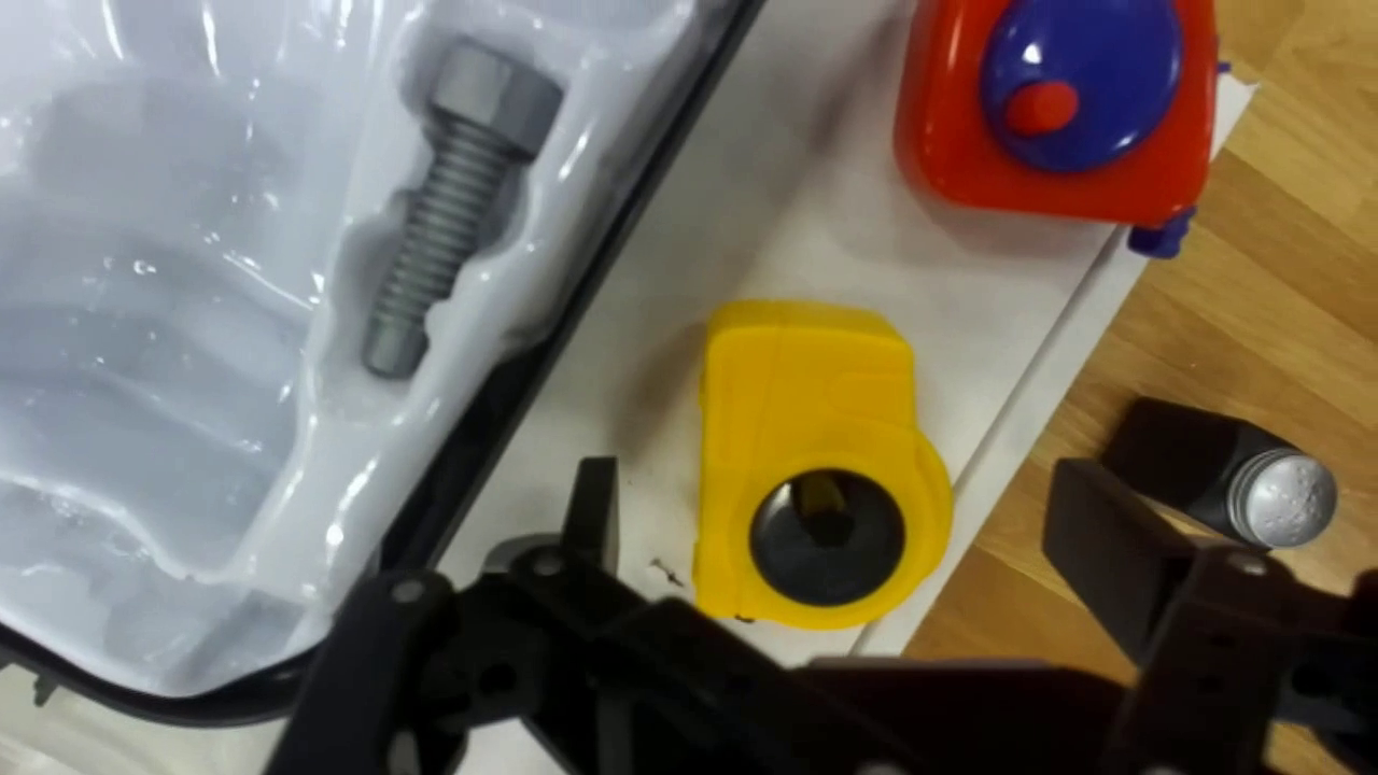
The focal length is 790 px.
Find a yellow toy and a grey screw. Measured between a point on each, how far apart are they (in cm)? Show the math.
Yellow toy: at (825, 491), depth ≈ 14.7 cm
Grey screw: at (495, 100), depth ≈ 11.5 cm
Gap across the image ≈ 8.1 cm
Depth gap = 14.7 - 11.5 = 3.2 cm
Distance = √(gap across the image² + depth gap²) = √(8.1² + 3.2²) = 8.7 cm
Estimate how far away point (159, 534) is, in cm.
13.2
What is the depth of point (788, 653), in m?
0.186
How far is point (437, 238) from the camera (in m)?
0.121
